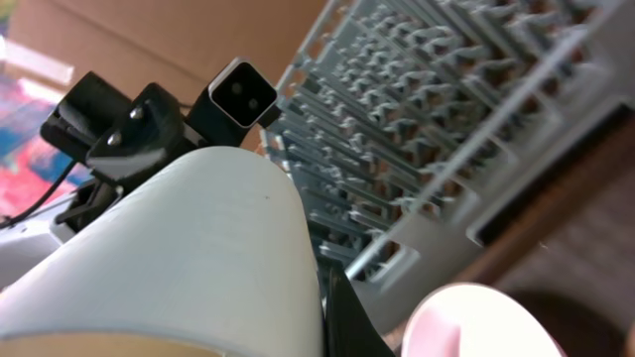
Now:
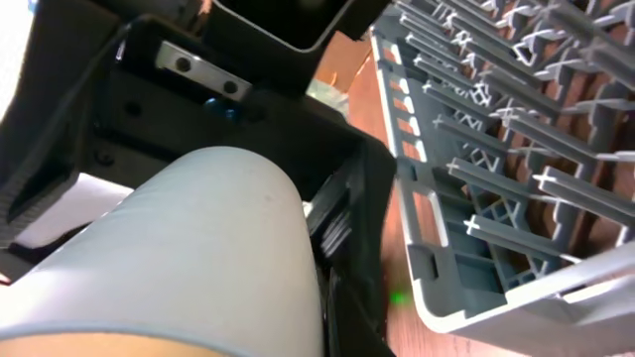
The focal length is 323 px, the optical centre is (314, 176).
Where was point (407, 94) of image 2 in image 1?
[288, 171]
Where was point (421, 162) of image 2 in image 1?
hidden
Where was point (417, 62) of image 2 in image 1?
[291, 149]
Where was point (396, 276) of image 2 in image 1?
hidden
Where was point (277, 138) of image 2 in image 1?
hidden
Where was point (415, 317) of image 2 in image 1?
hidden
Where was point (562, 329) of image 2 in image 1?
[374, 300]
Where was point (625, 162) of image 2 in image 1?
[402, 206]
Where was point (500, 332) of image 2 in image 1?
hidden
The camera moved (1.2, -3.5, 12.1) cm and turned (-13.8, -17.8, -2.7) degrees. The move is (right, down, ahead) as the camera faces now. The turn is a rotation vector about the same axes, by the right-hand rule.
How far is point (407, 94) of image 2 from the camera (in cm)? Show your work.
In image 1: (288, 171)
Lens distortion: small
Corrected for the turn = (288, 171) rotated by (13.8, 17.8, 2.7) degrees = (393, 91)
Shift in x = 393 - 407 = -14 px
Pixels from centre = 393 - 314 = 79 px
Depth = (focal length * move right - pixels from centre * move ahead) / shift = (323 * 1.2 - 79 * 12.1) / (-14) = (387.6 - 955.9) / (-14) = -568.3 / (-14) = 40.6 cm
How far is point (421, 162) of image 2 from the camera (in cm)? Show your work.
In image 1: hidden, so can't triangulate
Estimated depth ~ 32.0 cm
